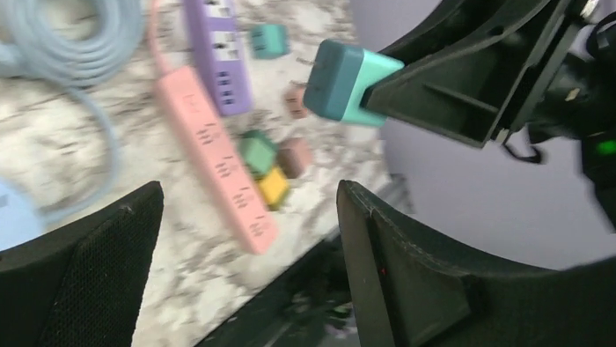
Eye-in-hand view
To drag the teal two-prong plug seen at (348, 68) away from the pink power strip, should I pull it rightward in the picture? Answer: yes
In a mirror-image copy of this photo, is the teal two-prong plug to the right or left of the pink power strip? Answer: left
